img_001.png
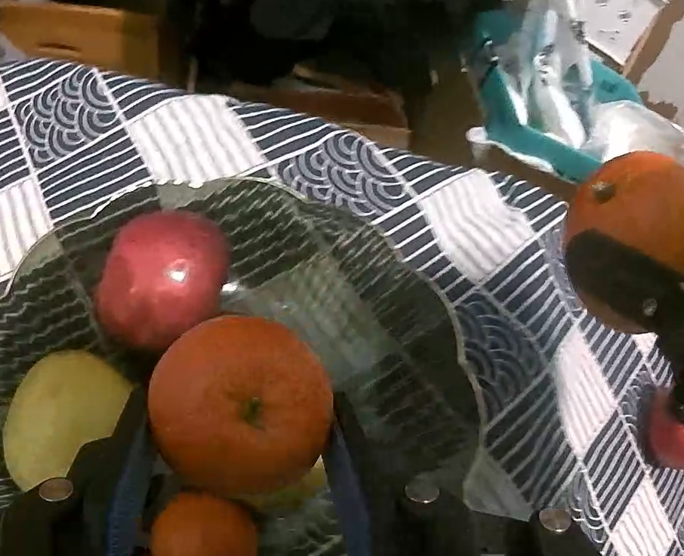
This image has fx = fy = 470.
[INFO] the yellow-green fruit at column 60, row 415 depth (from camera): 15.3 cm
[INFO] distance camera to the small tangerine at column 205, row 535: 16.5 cm
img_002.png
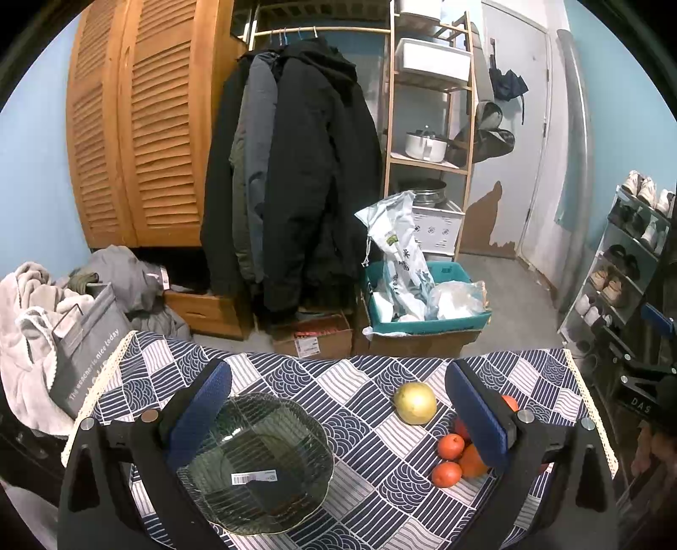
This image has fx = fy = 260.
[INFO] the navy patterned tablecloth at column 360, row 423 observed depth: 38.3 cm
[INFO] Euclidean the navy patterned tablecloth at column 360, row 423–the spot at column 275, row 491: 18.2 cm
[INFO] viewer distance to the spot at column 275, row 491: 29.8 cm
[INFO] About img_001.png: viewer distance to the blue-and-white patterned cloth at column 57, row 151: 27.0 cm
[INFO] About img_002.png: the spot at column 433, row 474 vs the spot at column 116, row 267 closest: the spot at column 433, row 474
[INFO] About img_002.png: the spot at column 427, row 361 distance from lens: 49.8 cm
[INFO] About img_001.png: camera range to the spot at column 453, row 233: 31.8 cm
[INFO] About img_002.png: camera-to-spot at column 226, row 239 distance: 66.1 cm
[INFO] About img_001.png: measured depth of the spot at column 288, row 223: 27.9 cm
